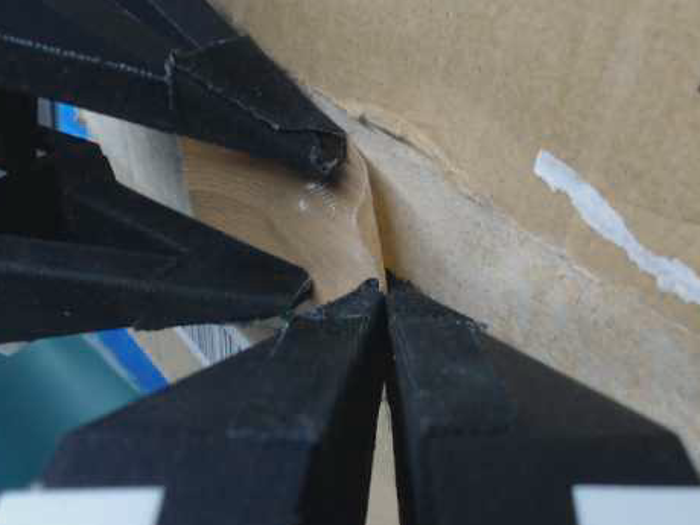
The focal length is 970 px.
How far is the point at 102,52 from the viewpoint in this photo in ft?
0.45

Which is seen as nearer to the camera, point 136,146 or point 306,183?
point 306,183

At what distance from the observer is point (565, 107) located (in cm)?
12.8

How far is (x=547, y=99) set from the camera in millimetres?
130

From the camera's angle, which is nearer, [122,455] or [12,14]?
[122,455]

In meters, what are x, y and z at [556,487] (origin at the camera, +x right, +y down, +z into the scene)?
(0.015, 0.016, 0.069)

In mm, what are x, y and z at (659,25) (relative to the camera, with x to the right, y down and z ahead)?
(37, -28, 114)

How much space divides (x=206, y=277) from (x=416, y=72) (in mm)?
50

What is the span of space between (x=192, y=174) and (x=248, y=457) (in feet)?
0.41

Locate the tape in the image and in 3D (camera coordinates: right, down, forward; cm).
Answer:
(289, 212), at (-1.1, -0.9, 17.9)

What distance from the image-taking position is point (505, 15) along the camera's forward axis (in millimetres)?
133

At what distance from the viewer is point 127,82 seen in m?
0.14

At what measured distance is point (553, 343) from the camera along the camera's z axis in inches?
5.33

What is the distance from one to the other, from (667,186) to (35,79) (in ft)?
0.29

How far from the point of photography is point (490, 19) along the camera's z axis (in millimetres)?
136

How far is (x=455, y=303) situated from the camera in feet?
0.50

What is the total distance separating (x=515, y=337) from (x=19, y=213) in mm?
99

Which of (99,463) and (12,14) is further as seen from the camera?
(12,14)
